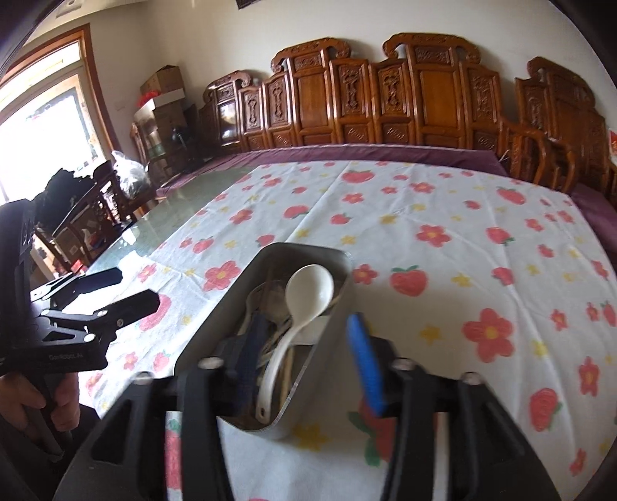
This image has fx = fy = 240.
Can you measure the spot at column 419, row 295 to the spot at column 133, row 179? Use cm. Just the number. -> 201.4
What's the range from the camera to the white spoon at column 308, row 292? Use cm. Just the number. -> 25.7
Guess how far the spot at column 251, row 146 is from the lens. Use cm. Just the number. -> 151.2
